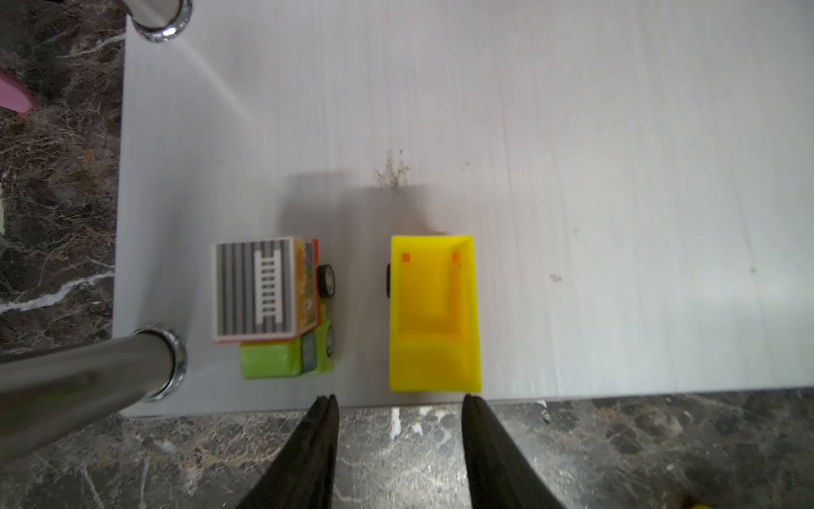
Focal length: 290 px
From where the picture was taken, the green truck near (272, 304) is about 8.5 centimetres away.
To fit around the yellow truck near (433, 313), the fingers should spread 2.6 centimetres.
